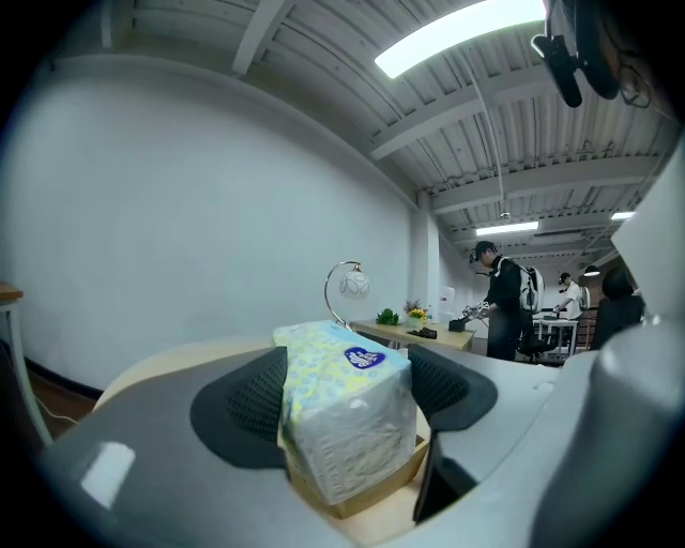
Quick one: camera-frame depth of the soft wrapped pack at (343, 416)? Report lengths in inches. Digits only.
2.3
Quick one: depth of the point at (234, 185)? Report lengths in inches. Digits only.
38.4
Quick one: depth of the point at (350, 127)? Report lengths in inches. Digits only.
62.8
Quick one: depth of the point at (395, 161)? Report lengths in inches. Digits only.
85.3
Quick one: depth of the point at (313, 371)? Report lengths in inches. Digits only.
3.3
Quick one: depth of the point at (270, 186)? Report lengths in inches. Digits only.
44.9
